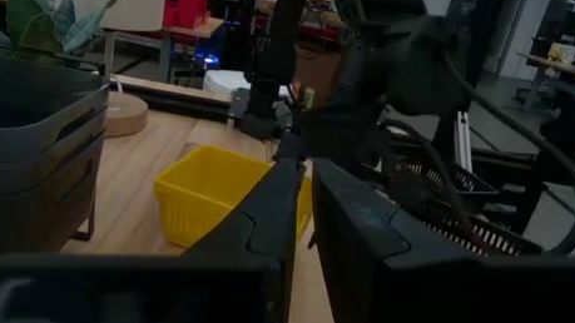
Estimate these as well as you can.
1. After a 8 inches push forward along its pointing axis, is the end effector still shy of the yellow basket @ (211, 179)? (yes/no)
Yes
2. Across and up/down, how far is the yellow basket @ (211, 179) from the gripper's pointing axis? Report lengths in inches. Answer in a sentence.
You'd move 3.6 inches to the left and 8.0 inches down.
